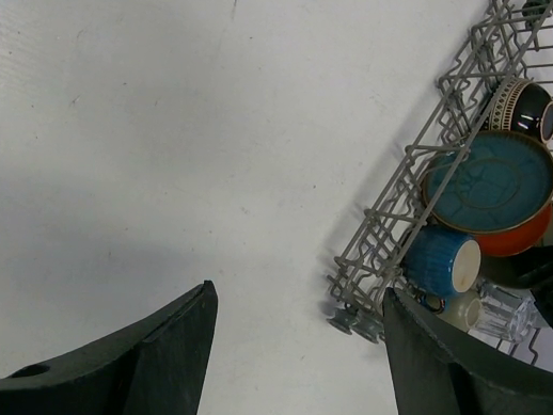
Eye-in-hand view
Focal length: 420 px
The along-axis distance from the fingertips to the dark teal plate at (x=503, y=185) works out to 26.6 cm.
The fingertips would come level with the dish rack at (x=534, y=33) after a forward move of 35.0 cm.
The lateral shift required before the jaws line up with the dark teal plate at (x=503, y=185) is 21.1 cm right.
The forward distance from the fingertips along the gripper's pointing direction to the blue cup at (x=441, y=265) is 19.3 cm.
